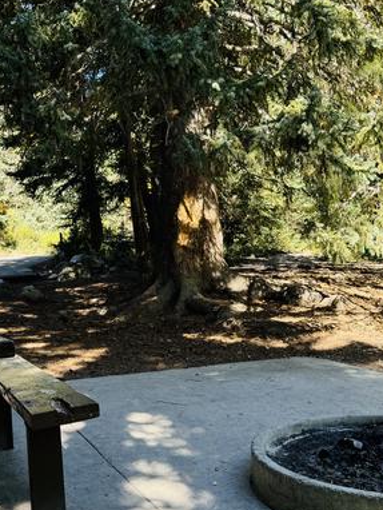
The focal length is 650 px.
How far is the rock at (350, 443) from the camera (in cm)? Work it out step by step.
Endpoints: (337, 441), (364, 446)
Real size ≈ 16.6 cm
Size in the image = √((364 - 337)² + (446 - 441)²) = 27 px
Distance = focal length · real size / size in the image = 650 · 16.6 / 27 = 399.6 cm
